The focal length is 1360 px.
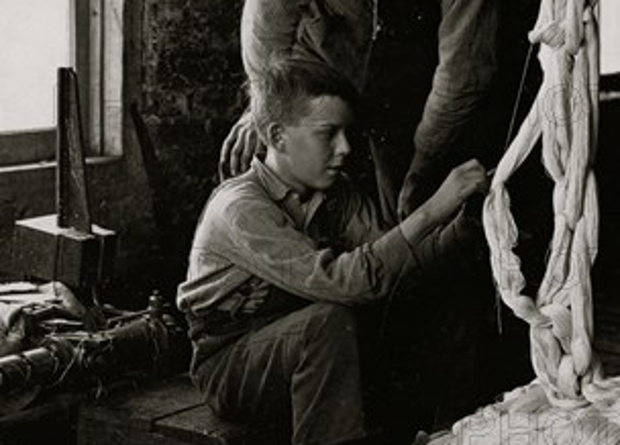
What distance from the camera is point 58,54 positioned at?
4733mm

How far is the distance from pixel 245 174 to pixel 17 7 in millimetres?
1316

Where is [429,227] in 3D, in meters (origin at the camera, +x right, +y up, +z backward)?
(0.29, -0.01, -3.39)

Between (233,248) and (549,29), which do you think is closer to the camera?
(549,29)

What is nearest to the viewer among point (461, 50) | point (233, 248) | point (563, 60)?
point (563, 60)

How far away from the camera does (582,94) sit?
2.97m

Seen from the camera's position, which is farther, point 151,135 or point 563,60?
point 151,135

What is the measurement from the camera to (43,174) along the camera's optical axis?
459 centimetres

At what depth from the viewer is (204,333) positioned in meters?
3.68

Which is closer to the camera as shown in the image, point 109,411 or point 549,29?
point 549,29

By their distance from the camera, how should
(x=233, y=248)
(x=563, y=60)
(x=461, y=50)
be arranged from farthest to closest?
(x=461, y=50)
(x=233, y=248)
(x=563, y=60)

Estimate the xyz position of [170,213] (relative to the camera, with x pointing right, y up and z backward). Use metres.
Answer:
(-0.52, 0.03, -5.03)

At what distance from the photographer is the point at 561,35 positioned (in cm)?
292

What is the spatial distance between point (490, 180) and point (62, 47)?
6.39ft

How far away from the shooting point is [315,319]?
11.3 ft

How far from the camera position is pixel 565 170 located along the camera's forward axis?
119 inches

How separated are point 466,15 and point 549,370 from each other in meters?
1.37

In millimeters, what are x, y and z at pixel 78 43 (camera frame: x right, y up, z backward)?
(-821, 633, -4797)

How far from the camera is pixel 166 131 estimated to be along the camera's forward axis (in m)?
4.98

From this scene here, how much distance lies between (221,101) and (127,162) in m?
0.49

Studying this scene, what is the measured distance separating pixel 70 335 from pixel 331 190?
86 cm

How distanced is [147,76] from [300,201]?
55.8 inches

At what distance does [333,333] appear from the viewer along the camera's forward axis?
3426 millimetres
